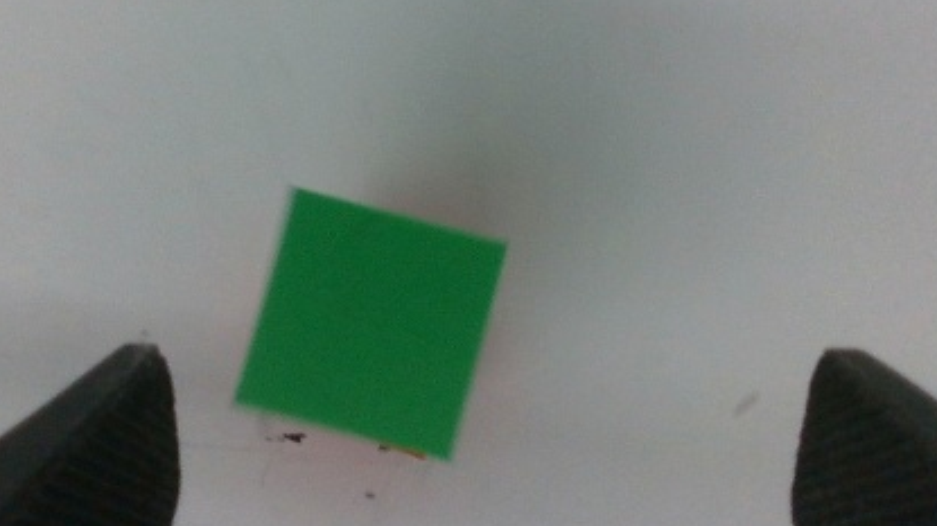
> Check whether the camera can see a green cube. (Y/N)
Y
